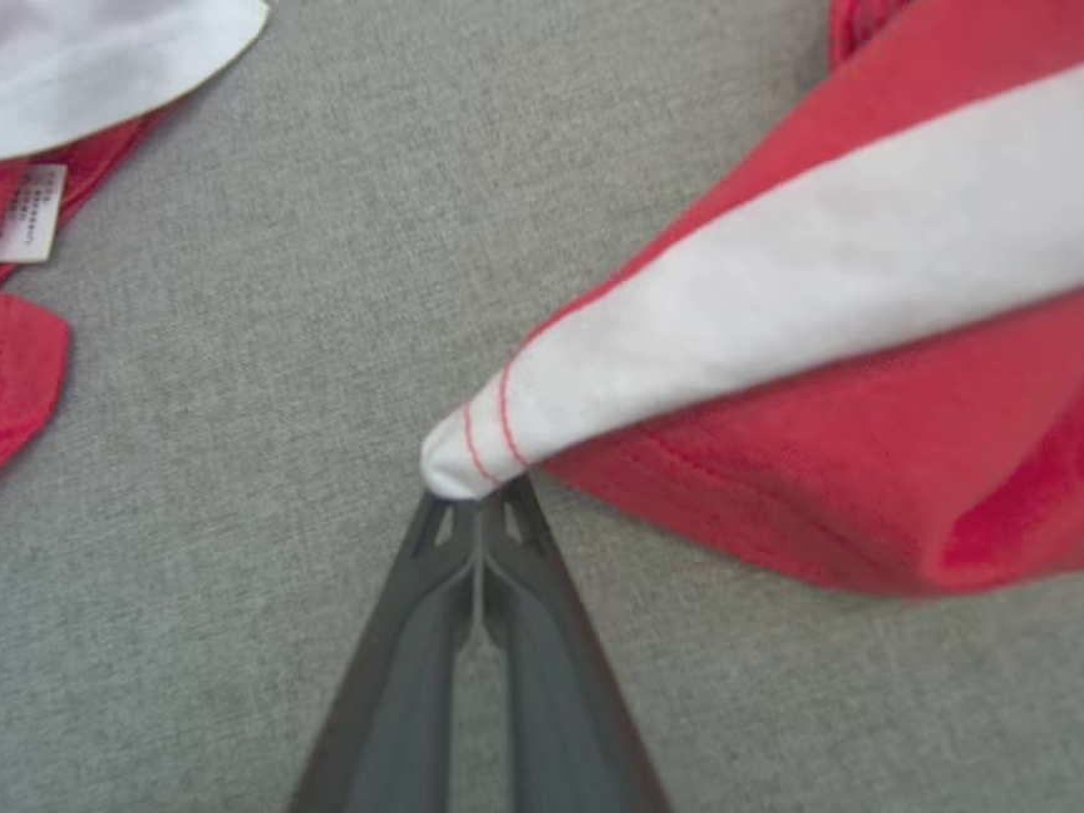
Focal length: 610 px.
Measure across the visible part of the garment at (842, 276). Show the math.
Actual size ≈ 8.1 cm
Edge pixels: (842, 64), (842, 586)
Size in the image = 586 − 64 = 522 px
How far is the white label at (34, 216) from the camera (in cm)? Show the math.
Actual size ≈ 2.7 cm
Edge pixels: (6, 261), (66, 167)
Size in the image = √((66 − 6)² + (261 − 167)²) = 112 px
Depth = focal length × actual size / size in the image = 610 × 2.7 / 112 = 14.7 cm
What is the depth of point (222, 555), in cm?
12.3
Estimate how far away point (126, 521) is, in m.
0.13
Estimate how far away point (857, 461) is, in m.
0.08
